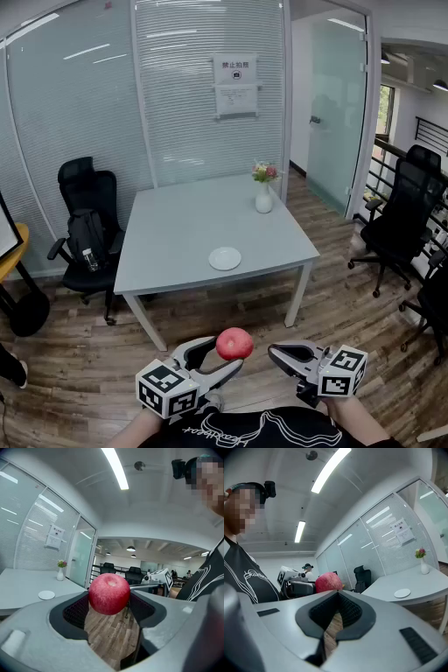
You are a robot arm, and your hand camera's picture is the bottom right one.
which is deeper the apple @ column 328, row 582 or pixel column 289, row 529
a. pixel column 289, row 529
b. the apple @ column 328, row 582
a
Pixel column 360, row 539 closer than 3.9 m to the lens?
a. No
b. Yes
b
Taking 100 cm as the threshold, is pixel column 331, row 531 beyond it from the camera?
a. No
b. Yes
b
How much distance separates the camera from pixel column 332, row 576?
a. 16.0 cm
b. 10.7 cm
a
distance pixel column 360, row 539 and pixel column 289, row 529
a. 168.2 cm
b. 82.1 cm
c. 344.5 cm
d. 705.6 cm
c
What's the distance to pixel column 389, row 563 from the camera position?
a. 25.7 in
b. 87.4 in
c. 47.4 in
c
